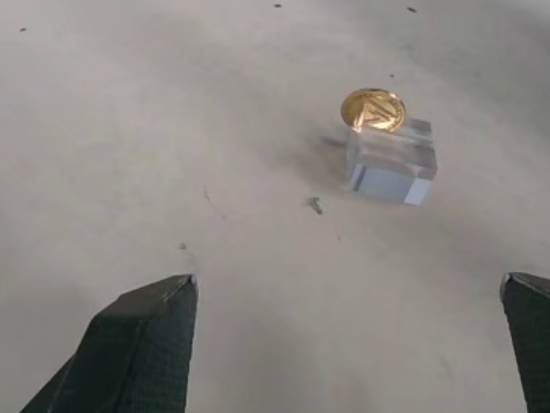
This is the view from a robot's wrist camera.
What size is the gold coin at (372, 106) along its longest edge? Approximately 2.4 cm.
Teleop here, how wide is the gold coin at (372, 106) so I can set the jaws? Approximately 1.4 cm.
Give me the depth of the gold coin at (372, 106). Approximately 22.4 cm.
